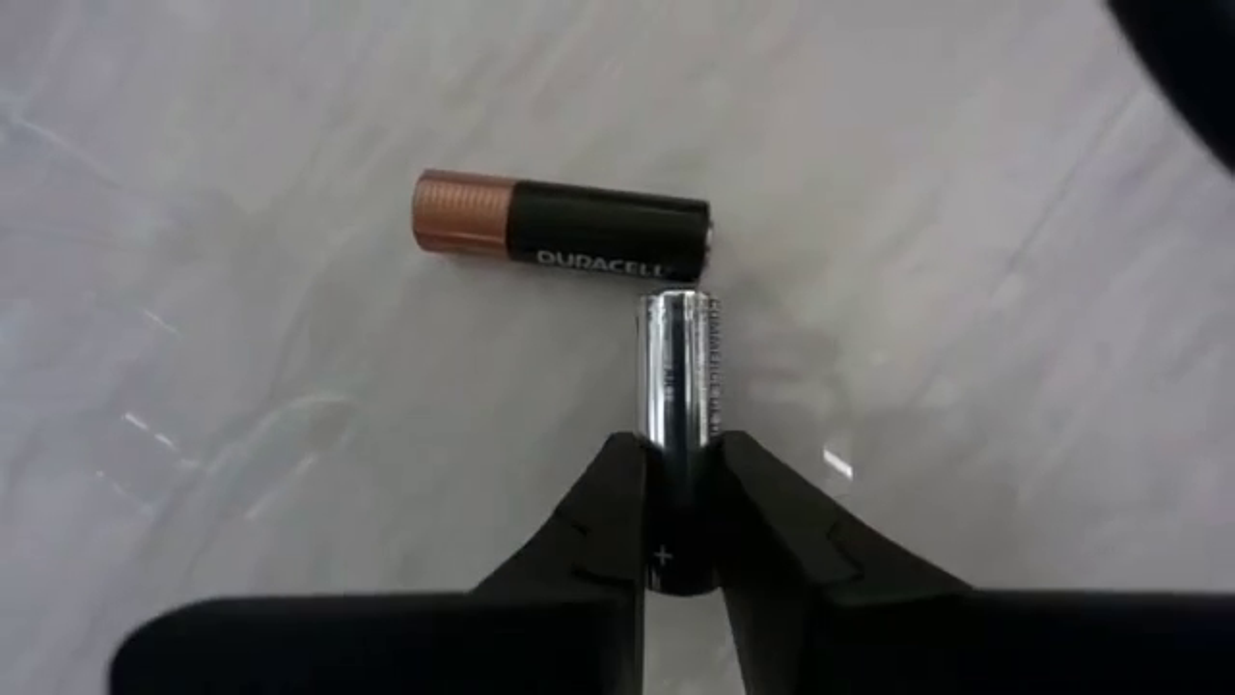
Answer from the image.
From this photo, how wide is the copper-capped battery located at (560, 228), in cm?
Approximately 1.4 centimeters
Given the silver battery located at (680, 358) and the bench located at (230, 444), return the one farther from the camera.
The bench
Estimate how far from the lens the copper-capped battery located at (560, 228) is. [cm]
Approximately 10.6 centimeters
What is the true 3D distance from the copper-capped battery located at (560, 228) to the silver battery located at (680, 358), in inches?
Approximately 1.2 inches
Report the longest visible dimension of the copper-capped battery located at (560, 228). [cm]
Approximately 5.1 centimeters
